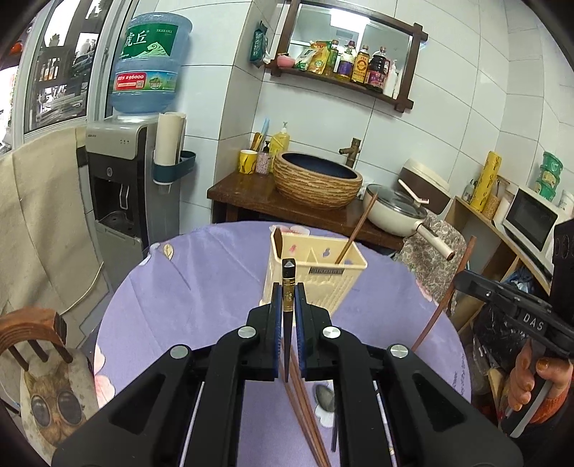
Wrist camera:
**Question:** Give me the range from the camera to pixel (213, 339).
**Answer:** Approx. 30.9 centimetres.

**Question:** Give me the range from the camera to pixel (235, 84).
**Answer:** Approx. 70.1 centimetres.

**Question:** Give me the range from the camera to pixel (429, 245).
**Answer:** Approx. 74.9 centimetres.

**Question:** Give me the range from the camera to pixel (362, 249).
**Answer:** Approx. 64.3 centimetres.

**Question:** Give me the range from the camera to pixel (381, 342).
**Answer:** Approx. 36.4 centimetres.

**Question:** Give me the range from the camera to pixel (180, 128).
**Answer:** Approx. 56.7 centimetres.

